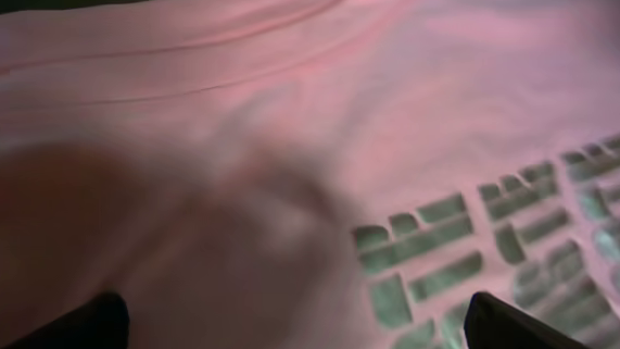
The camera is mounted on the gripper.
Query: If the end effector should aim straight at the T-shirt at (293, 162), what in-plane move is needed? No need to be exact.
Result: Right 0 cm, up 2 cm.
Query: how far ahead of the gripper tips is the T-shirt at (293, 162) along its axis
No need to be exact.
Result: 5 cm.
